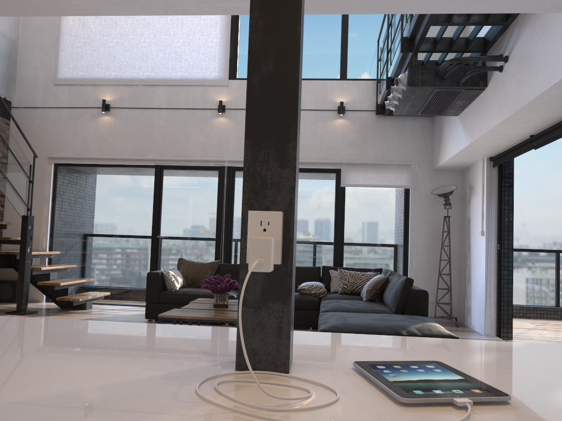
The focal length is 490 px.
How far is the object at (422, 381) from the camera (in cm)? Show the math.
Edge pixels: (354, 362), (510, 399)
Physical size ≈ 28.1 cm
Apparent size = √((510 - 354)² + (399 - 362)²) = 160 px
Distance = focal length × physical size / apparent size = 490 × 28.1 / 160 = 86.1 cm
